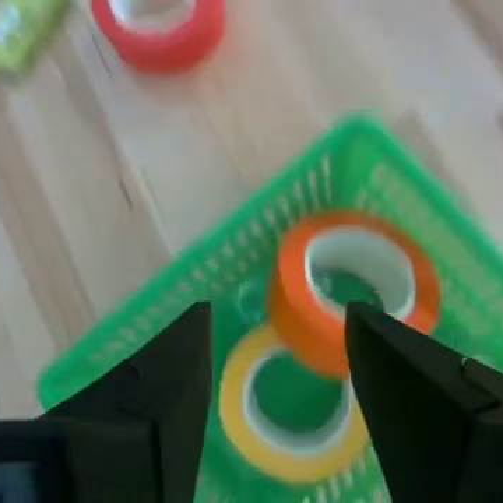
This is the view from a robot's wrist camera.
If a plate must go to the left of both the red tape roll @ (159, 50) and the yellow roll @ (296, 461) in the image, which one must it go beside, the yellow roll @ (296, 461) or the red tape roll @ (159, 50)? the red tape roll
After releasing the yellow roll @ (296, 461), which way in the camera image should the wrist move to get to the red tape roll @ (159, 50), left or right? left
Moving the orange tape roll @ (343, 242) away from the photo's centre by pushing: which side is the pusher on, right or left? left
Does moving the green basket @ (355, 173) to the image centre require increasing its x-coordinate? no
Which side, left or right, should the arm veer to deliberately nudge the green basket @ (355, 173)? right
